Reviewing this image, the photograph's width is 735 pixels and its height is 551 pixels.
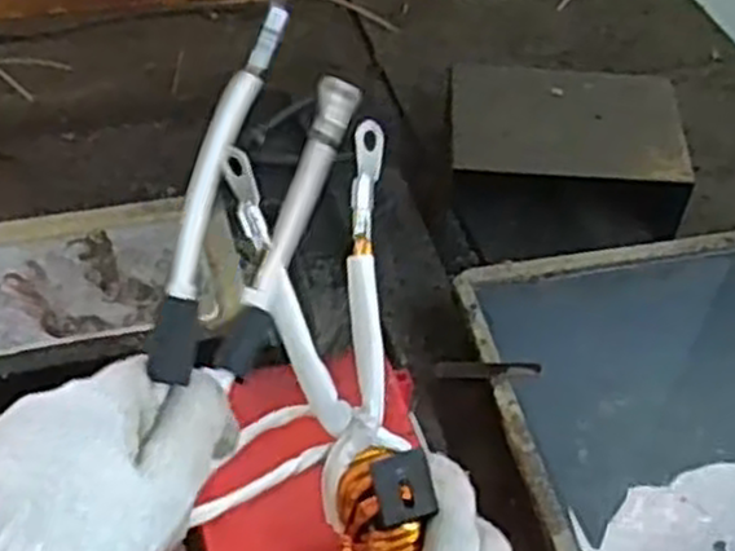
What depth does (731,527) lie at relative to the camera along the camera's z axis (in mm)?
603

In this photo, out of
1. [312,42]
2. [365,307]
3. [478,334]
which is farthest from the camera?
[312,42]

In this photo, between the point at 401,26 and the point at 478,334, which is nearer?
the point at 478,334

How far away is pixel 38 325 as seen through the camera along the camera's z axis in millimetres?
661

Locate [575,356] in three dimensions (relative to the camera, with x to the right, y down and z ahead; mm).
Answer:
(146, 57, 682)

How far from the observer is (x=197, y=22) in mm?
1060

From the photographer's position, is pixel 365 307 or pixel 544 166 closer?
pixel 365 307

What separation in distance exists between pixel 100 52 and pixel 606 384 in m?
0.621

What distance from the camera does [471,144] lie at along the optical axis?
82.1 cm

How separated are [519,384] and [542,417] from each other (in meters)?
0.027

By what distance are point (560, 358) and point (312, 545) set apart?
0.244m

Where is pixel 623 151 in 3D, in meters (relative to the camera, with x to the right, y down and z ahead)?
(0.221, -0.107, 0.842)

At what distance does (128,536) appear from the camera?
1.050ft

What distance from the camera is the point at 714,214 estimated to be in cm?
90.0

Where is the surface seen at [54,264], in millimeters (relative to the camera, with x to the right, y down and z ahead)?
(-217, -7, 694)

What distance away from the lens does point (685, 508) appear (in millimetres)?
617

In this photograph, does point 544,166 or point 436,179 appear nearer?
point 544,166

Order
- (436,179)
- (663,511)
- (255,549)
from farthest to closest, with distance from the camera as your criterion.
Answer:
(436,179) > (663,511) > (255,549)

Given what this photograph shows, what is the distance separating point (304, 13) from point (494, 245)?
1.250 ft

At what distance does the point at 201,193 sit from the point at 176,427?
0.279 ft

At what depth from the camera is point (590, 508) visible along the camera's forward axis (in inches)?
24.67

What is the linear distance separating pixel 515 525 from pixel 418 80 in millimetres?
510

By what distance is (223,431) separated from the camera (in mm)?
377
